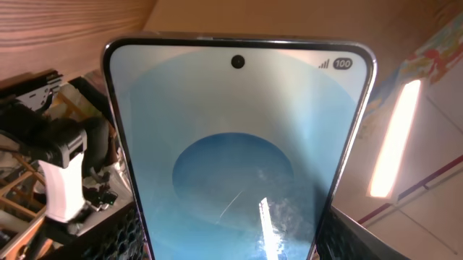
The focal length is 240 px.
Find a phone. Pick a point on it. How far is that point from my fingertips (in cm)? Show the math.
Where the fingertips would meet: at (229, 213), depth ≈ 9.5 cm
Phone: at (239, 108), depth ≈ 6.8 cm
Ahead = object depth − fingertip depth = 6.8 − 9.5 = -2.7 cm
Right of the fingertips ≈ 0.3 cm
Down from the fingertips ≈ -4.0 cm
Total distance = √(ahead² + right² + down²) = √((-2.7)² + 0.3² + (-4.0)²) = 4.8 cm
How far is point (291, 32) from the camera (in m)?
0.796
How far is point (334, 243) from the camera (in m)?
0.077
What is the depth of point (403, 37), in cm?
74.8
